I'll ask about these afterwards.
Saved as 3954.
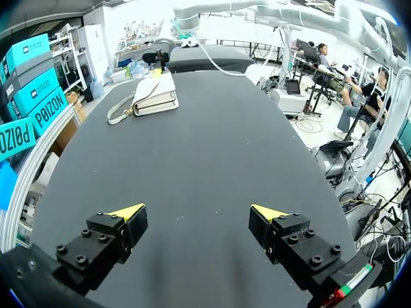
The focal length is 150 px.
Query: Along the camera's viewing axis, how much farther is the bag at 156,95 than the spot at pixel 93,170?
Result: ~12.1 cm
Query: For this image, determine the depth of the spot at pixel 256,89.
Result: ~52.6 cm
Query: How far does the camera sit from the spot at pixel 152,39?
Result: ~356.3 cm
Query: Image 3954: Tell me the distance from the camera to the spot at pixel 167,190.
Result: ~24.1 cm
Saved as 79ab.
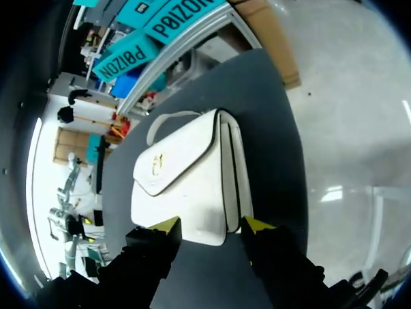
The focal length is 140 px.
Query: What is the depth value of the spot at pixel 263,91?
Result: ~16.5 cm
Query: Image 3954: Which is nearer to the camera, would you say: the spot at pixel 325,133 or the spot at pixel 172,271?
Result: the spot at pixel 172,271
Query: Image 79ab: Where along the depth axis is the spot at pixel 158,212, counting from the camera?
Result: ~16.3 cm
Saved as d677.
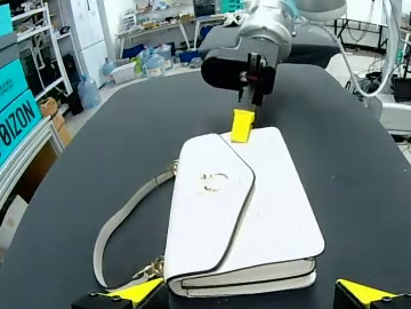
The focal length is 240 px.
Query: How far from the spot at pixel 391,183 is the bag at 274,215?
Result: ~20.8 cm
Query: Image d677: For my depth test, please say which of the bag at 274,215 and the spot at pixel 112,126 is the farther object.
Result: the spot at pixel 112,126
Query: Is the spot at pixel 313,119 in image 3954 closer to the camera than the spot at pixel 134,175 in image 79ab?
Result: no
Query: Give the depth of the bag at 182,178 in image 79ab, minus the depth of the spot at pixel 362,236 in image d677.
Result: -6.8 cm
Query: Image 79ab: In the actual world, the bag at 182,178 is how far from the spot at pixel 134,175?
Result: ~13.8 cm
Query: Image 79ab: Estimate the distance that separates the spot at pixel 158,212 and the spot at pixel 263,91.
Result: ~20.3 cm
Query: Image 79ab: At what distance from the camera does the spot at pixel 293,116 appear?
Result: ~13.5 cm
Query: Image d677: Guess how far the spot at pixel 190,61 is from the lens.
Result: ~411.2 cm
